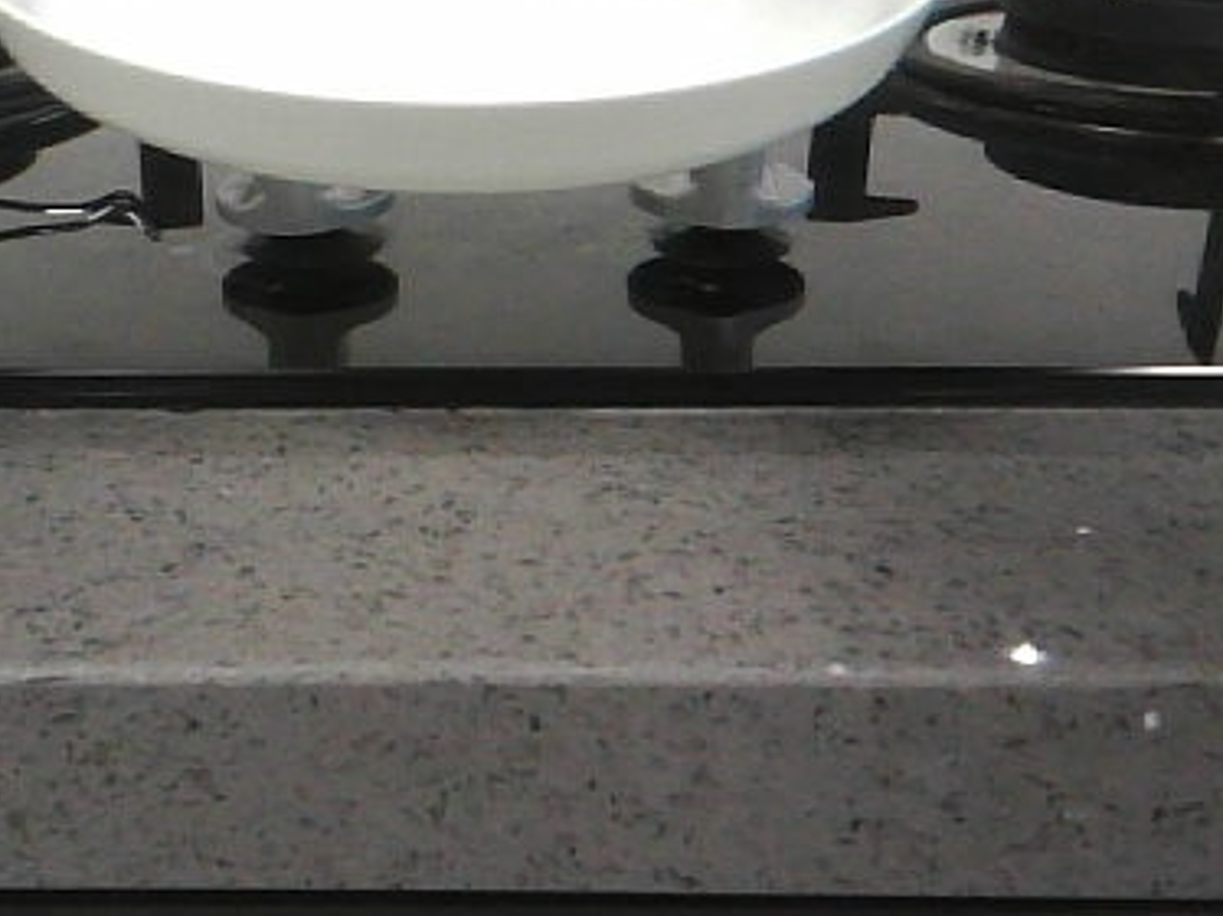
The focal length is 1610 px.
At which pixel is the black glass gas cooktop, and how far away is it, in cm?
(989, 302), 48.4 cm
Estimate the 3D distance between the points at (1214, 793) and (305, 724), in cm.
13.4
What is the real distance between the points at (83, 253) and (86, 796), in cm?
63.8
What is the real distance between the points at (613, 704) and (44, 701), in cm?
8.2
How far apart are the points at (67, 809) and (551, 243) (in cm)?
62.5
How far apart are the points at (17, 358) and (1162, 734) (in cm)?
72.7
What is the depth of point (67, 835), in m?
0.24
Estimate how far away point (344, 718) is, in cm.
23.4
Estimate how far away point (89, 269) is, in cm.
84.8
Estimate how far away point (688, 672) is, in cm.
23.1
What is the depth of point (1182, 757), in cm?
23.4
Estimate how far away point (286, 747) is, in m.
0.24
